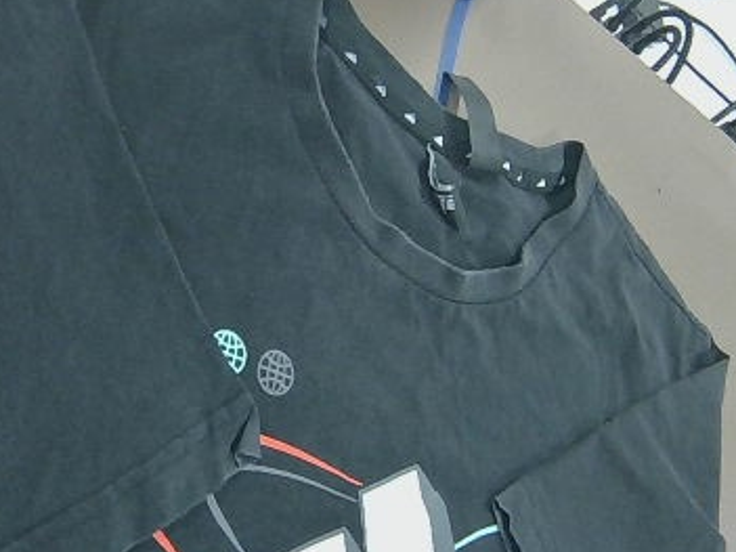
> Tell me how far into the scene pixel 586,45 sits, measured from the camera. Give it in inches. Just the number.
22.6
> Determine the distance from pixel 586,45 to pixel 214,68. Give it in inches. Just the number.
10.7
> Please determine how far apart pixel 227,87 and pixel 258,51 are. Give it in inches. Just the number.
0.9
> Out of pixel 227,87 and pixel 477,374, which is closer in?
pixel 227,87
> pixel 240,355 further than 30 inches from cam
nope
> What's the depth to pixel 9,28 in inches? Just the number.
12.6
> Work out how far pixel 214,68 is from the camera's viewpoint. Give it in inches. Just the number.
15.0
